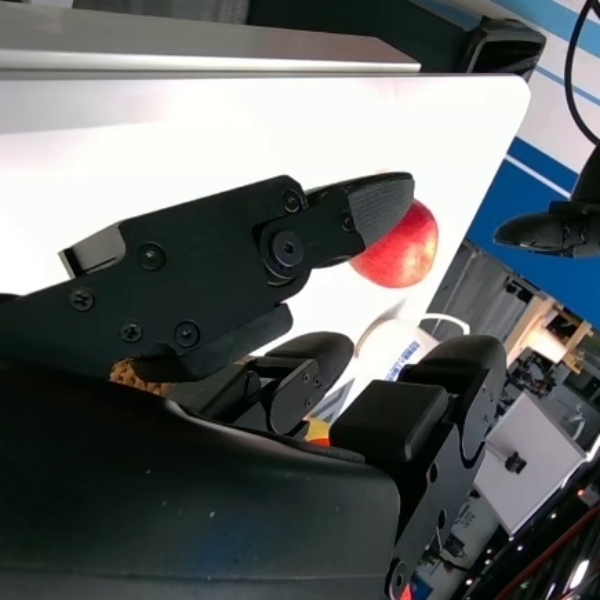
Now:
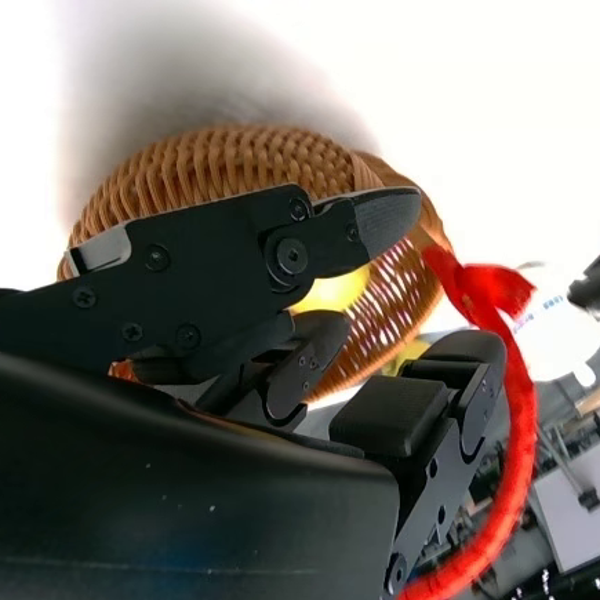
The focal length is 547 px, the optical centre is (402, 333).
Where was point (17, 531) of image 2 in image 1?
on the gripper
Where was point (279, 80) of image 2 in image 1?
hidden
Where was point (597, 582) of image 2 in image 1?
[553, 515]
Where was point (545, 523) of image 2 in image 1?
[484, 497]
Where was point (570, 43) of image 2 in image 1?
[343, 157]
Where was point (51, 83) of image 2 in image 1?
out of view
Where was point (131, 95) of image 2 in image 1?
out of view
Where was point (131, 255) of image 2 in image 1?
on the gripper
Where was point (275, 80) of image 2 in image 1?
hidden
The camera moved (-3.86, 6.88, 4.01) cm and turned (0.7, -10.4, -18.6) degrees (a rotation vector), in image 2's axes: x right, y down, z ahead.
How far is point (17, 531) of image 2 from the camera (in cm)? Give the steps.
Same point in image 1: it moves with the camera, so can't triangulate
Depth by eye ≈ 4.9 cm
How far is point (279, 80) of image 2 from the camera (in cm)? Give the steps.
Same point in image 1: hidden, so can't triangulate
Depth by eye ≈ 26.2 cm
